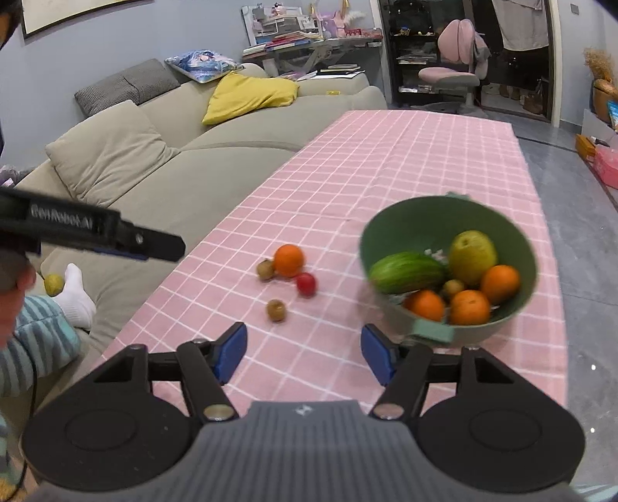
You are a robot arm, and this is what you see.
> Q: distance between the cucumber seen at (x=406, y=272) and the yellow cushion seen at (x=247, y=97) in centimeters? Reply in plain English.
That's roughly 130.9 centimeters.
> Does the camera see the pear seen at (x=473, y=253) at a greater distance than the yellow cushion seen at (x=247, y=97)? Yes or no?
no
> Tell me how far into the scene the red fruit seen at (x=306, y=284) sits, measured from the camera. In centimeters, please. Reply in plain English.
Depth: 35.2 centimeters.
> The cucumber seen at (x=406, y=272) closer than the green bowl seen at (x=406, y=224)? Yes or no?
yes
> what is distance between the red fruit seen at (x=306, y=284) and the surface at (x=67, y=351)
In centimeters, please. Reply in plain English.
Roughly 40.8 centimeters.
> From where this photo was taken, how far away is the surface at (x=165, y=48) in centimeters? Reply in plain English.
114.6 centimeters, roughly.
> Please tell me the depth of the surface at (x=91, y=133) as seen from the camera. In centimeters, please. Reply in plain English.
Its depth is about 75.5 centimeters.
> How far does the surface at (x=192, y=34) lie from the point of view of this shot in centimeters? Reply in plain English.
125.8 centimeters or so.
